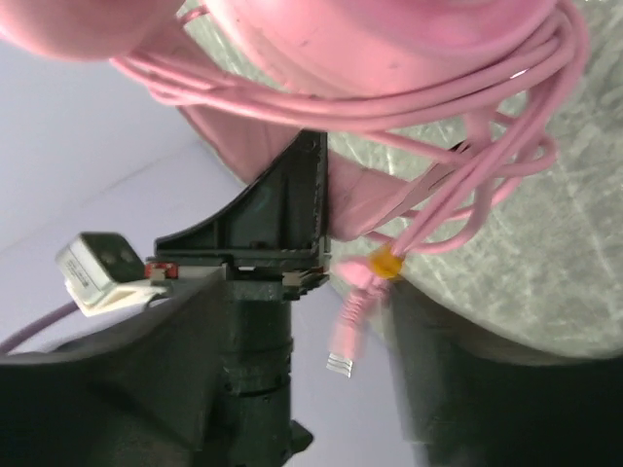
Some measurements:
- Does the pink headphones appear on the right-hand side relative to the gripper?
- Yes
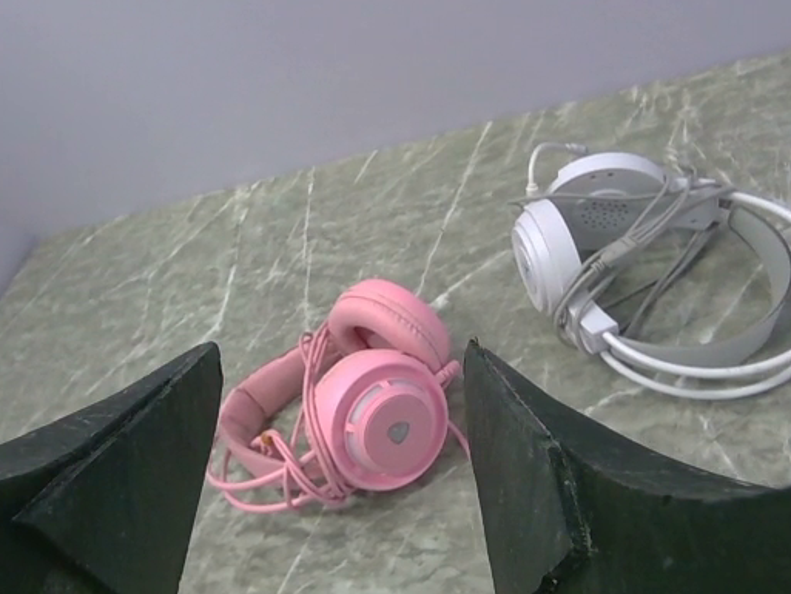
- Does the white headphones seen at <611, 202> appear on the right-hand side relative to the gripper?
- Yes
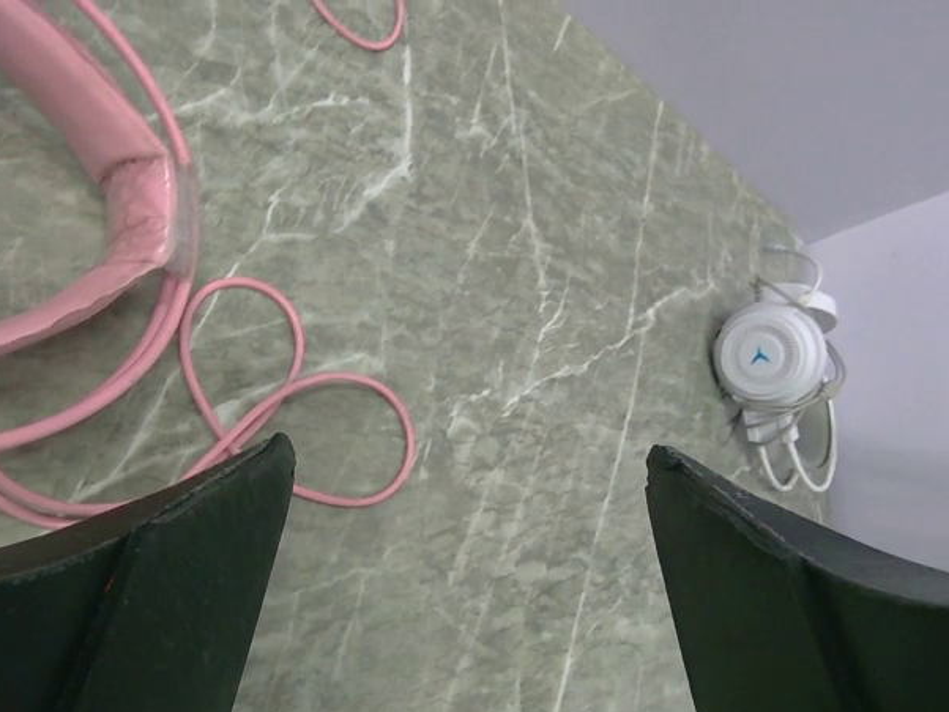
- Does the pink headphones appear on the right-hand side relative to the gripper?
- No
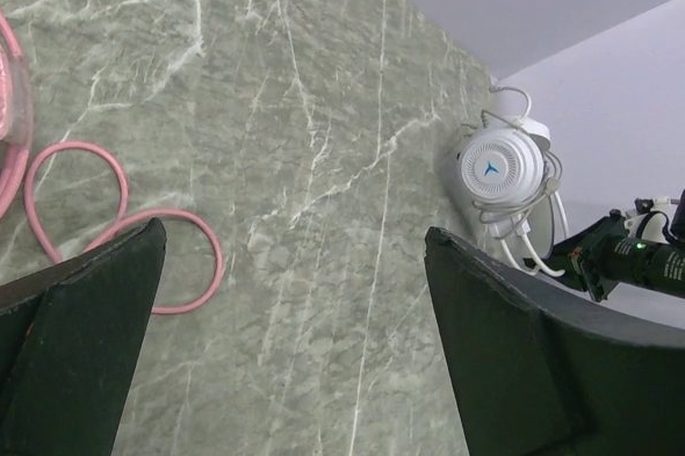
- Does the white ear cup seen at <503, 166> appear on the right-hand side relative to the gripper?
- Yes
